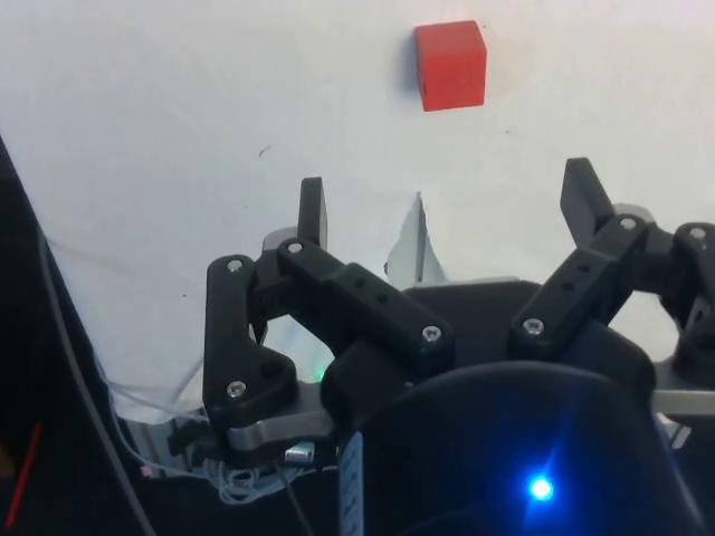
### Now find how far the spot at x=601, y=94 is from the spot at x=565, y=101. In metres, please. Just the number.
0.031

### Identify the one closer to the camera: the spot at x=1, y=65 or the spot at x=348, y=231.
spot at x=1, y=65

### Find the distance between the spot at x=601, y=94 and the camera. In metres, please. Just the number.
0.607

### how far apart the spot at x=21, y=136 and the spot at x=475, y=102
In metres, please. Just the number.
0.398

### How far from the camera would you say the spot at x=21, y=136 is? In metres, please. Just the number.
0.609

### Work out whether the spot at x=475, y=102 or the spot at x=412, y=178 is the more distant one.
spot at x=412, y=178

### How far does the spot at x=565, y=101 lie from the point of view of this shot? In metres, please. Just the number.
0.609

